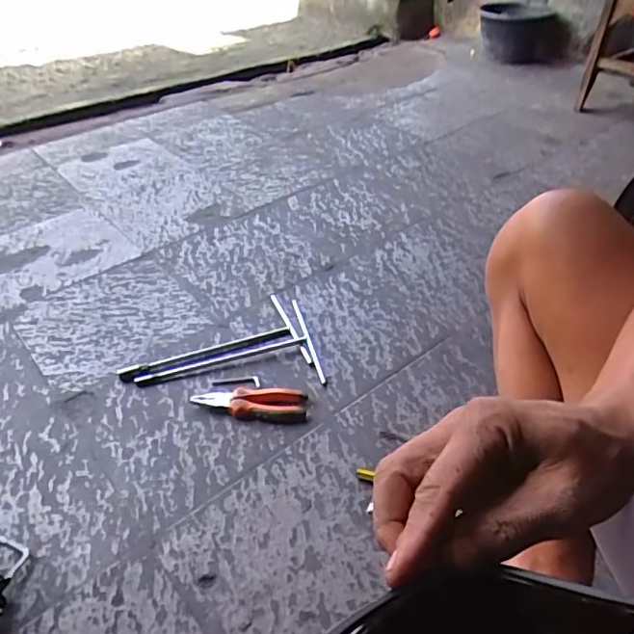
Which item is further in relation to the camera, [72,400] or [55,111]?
[55,111]

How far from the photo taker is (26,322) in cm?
99.5

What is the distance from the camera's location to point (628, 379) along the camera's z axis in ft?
1.004

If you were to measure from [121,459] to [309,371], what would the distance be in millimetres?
308

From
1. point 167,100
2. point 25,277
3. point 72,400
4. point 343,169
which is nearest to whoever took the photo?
point 72,400

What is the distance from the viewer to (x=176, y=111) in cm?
173.4

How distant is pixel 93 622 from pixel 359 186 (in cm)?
103.7

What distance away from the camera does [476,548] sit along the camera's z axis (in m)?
0.240

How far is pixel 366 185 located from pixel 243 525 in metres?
0.898

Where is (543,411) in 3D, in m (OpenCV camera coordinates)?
(0.107, 0.045, 0.259)

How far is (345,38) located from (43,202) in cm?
161.7

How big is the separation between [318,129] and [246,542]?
4.040 feet

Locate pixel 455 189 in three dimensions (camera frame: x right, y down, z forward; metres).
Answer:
(0.341, -0.315, 1.354)

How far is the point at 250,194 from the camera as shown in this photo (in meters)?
1.316

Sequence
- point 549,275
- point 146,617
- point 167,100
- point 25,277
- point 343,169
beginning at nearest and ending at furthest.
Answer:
point 549,275, point 146,617, point 25,277, point 343,169, point 167,100

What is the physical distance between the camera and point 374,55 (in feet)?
7.232

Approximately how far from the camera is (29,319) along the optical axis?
3.291 feet

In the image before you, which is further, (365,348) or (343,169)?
(343,169)

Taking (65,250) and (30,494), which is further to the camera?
(65,250)

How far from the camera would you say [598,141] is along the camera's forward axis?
1510 mm

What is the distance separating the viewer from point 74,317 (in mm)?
1003

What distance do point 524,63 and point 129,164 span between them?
4.826 feet

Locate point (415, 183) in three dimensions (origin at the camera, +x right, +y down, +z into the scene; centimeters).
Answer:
(24.4, -33.0, 135.6)
